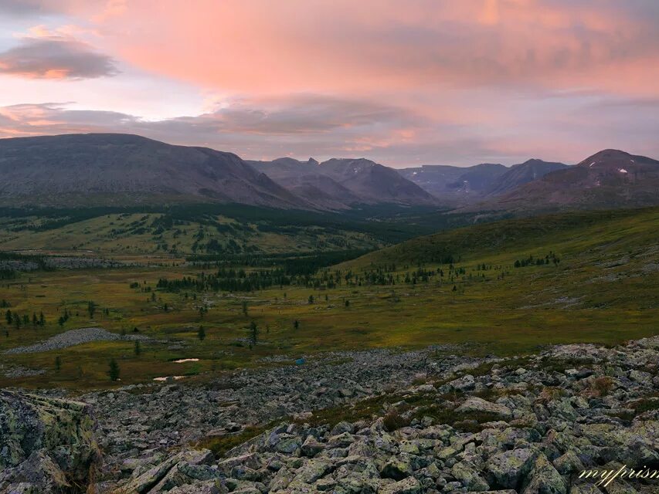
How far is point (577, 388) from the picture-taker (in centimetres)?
3061

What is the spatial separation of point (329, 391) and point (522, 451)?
33.3 metres

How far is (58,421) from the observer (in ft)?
72.1

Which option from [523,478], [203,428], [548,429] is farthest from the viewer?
[203,428]

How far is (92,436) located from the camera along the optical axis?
24.0 m

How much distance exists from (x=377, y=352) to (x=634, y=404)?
55.1 meters

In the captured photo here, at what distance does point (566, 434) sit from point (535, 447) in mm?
2433

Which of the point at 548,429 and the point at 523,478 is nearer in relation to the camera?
the point at 523,478

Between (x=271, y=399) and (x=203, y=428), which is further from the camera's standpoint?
(x=271, y=399)

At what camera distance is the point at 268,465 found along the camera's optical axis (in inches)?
849

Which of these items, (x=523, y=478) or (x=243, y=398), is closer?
(x=523, y=478)

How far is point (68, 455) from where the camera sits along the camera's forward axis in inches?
848

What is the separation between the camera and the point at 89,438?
76.6 feet

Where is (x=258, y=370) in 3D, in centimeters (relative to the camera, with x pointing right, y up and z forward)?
(-1058, -1853, 6844)

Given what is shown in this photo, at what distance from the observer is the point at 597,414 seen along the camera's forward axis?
23822mm

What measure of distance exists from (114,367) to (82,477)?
51.9 metres

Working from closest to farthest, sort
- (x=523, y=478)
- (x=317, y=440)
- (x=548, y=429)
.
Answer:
(x=523, y=478) → (x=548, y=429) → (x=317, y=440)

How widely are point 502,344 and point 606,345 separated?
22.1 metres

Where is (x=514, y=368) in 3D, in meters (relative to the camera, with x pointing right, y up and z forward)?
(16.79, -11.09, 41.96)

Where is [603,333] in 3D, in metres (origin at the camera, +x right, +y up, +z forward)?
(40.11, -12.70, 67.87)

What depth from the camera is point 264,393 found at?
52813 mm

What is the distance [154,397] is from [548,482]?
1909 inches

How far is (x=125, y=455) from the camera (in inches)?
1317
